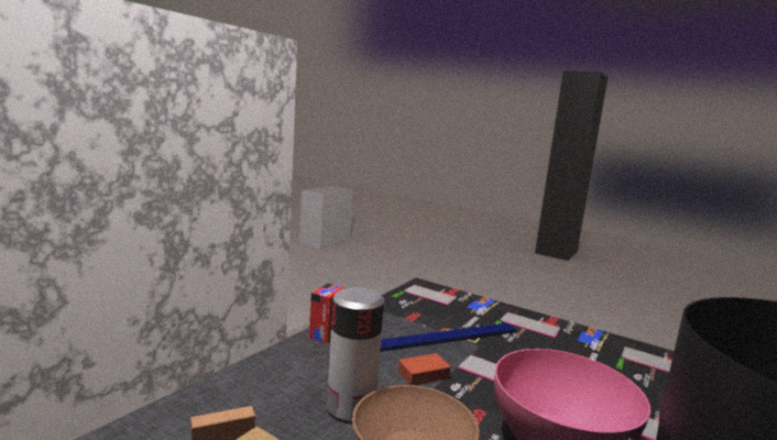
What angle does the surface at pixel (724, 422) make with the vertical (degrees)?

0 degrees

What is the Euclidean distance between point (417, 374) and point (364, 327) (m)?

0.142 metres

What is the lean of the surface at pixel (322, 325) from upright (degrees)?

0 degrees

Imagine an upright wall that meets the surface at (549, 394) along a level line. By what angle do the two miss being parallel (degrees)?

36 degrees

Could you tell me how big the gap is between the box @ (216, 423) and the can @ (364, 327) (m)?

0.080 metres

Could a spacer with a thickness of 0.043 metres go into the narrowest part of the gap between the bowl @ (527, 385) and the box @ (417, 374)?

yes

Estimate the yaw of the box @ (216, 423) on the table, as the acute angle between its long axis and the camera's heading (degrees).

63 degrees

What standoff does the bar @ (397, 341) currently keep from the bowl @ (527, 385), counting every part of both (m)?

0.162 metres

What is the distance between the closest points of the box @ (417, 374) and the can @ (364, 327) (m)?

0.060 metres

